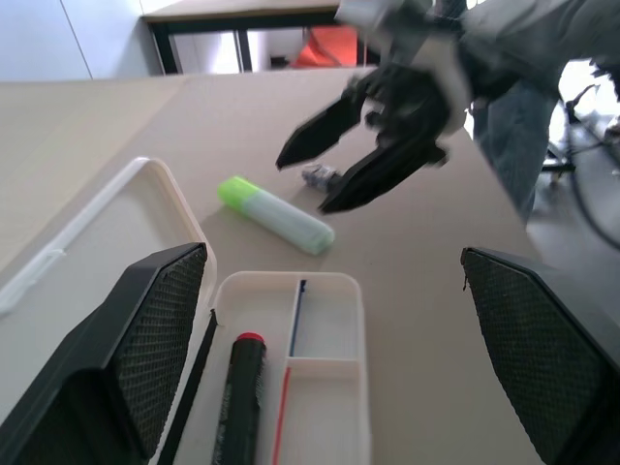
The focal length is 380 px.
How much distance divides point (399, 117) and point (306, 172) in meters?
0.13

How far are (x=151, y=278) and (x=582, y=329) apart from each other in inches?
2.98

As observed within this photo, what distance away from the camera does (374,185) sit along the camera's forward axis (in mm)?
210

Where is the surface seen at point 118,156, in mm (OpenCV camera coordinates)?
(-201, -82, 402)

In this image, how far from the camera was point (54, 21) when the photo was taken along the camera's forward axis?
782mm

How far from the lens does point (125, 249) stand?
16.8 cm

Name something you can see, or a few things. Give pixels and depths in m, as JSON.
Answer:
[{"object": "pale green highlighter", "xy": [275, 213], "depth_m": 0.287}]

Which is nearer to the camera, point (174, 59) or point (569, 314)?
point (569, 314)

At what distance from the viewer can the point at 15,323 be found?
0.11m

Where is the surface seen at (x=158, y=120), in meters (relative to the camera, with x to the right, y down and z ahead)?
(-0.189, -0.142, 0.477)

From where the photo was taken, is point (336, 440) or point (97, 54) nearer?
point (336, 440)

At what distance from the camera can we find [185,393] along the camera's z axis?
181 mm

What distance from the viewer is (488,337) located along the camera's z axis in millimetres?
89

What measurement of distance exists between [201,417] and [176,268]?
4.93 inches

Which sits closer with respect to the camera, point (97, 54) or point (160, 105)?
point (160, 105)

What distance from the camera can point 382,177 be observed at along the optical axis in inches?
8.25

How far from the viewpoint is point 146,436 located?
0.219 feet

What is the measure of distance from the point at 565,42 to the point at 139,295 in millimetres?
266
